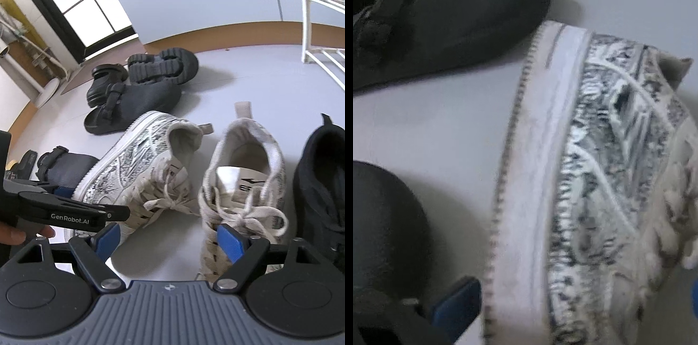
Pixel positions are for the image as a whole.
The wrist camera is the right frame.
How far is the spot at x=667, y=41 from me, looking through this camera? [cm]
about 36.8 centimeters
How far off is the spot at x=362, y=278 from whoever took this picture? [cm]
about 21.3 centimeters
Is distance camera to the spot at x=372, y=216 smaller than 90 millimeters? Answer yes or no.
no
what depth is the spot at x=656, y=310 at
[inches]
about 9.5 inches
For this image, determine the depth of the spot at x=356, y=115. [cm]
about 34.7 centimeters
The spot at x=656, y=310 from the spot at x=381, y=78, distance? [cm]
about 33.7 centimeters
